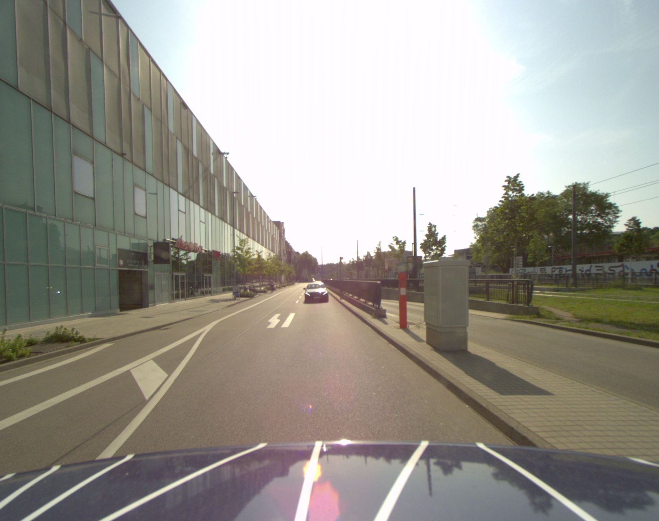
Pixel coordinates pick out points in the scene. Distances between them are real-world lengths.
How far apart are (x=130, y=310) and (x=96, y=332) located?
9.42 metres

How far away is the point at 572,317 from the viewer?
10.9 m

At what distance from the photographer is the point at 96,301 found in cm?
1560

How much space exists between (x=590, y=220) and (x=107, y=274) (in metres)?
81.2

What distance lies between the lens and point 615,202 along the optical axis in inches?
2661

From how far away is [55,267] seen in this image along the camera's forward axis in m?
13.2

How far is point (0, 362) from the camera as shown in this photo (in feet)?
21.1

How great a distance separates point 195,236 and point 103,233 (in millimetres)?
12942

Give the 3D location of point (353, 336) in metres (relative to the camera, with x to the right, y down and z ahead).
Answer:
(0.67, 2.13, 8.65)

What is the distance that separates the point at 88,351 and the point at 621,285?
33.7m

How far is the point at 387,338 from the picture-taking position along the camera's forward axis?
7.66m

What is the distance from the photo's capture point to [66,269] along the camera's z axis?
45.2 ft

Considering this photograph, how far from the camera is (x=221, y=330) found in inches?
467

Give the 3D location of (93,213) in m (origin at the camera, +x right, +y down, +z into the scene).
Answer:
(-12.06, -2.37, 15.85)

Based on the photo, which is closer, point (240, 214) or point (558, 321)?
point (558, 321)

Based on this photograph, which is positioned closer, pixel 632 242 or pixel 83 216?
pixel 83 216

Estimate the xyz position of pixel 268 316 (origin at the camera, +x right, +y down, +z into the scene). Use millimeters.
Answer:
(-3188, 2929, 16041)

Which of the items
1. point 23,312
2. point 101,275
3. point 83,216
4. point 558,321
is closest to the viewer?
point 558,321

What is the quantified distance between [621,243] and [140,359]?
109ft

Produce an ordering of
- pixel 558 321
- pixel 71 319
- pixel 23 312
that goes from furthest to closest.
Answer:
1. pixel 71 319
2. pixel 23 312
3. pixel 558 321

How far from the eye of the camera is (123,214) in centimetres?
1832

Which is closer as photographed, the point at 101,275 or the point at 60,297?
the point at 60,297

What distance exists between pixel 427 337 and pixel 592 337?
4548 mm
